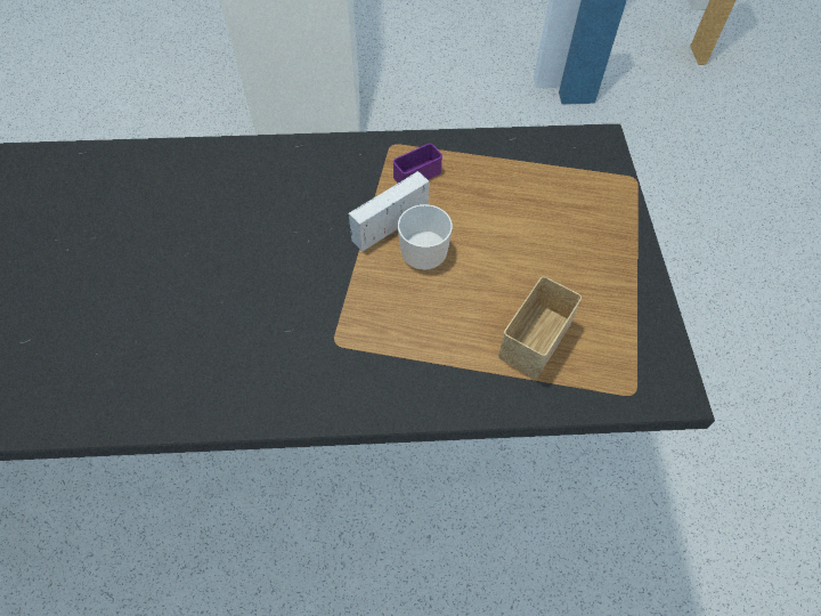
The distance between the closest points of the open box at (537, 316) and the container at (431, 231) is 13.6 cm.
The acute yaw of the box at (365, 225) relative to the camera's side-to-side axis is 39 deg.
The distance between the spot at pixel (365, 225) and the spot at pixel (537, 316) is 26.6 cm.
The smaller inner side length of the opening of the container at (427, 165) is 3.2 cm.
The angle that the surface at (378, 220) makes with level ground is 89 deg.
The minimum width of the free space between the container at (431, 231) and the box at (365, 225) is 1.8 cm.
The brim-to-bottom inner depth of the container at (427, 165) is 3.2 cm.
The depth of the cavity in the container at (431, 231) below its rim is 5.2 cm.
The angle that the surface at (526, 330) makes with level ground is 1 deg.
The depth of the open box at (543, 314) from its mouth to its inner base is 6.1 cm.
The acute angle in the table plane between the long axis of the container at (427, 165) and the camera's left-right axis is 32 deg.
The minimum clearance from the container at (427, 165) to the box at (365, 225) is 2.7 cm.
